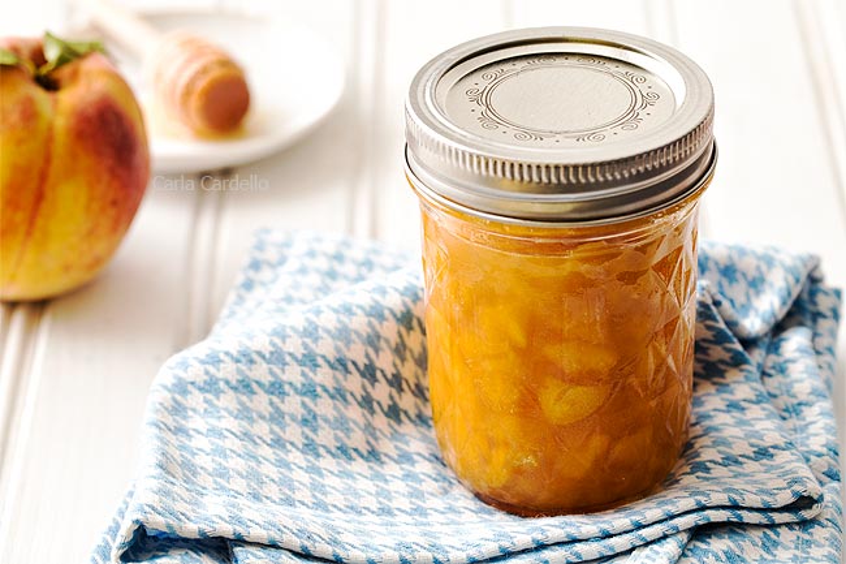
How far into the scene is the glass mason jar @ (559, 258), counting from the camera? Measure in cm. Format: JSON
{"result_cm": 43.9}
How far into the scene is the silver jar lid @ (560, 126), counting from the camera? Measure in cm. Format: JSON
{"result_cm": 44.5}
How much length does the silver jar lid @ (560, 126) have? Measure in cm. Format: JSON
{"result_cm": 7.1}
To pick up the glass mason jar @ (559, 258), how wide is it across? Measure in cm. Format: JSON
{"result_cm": 6.5}
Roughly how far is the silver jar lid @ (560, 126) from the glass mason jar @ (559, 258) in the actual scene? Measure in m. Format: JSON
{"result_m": 0.031}
